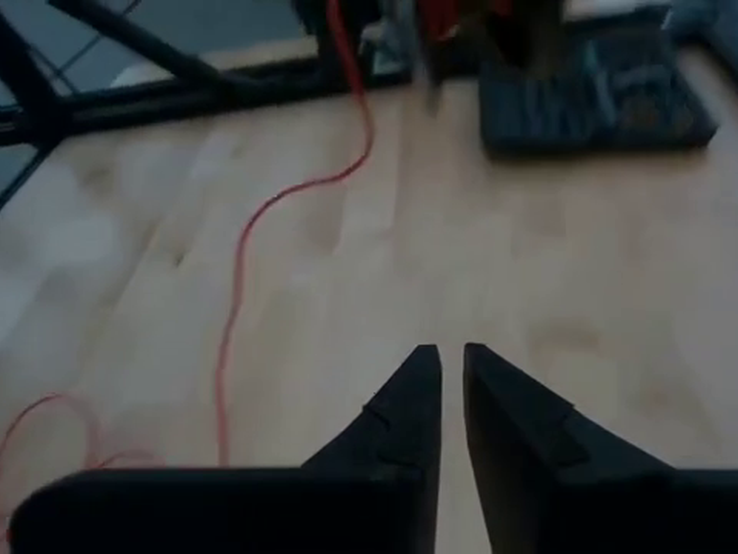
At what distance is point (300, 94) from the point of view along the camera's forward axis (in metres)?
0.559

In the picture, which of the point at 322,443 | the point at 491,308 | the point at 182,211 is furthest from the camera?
the point at 182,211

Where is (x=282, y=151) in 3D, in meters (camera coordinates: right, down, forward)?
(-0.085, -0.123, 0.499)

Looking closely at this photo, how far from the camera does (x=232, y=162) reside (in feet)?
1.654

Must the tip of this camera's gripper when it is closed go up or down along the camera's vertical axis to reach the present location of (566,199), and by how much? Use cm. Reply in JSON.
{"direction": "up", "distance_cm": 7.8}

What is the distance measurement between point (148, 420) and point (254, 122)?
349 mm

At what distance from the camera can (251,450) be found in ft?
0.944

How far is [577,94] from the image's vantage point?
1.419 ft

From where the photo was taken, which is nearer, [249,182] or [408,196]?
[408,196]

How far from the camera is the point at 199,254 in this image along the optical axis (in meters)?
0.417

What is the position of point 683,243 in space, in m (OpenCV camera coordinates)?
(0.211, -0.022, 0.318)

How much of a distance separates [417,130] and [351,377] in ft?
0.886

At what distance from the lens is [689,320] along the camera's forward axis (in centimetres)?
28.0

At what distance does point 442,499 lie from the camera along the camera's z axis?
24.5cm

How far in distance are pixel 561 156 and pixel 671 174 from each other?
8.4 centimetres

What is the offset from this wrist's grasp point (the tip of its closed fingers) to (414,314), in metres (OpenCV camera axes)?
(0.012, 0.006, 0.219)

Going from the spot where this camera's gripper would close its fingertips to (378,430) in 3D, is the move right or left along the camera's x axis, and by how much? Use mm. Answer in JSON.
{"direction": "left", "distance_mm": 17}

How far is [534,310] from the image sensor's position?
309 mm

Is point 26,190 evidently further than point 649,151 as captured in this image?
Yes

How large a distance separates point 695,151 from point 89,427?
1.567 feet

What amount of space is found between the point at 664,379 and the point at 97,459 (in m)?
0.330

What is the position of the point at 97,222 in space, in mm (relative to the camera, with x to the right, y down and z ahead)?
(-252, -51, 481)

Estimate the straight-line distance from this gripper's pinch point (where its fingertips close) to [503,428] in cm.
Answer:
3.2

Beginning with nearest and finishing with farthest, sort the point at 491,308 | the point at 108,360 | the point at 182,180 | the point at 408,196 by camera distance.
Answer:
1. the point at 491,308
2. the point at 108,360
3. the point at 408,196
4. the point at 182,180

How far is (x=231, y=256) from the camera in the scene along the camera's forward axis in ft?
1.335

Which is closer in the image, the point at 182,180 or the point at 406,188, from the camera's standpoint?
the point at 406,188

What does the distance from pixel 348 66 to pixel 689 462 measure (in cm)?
46.5
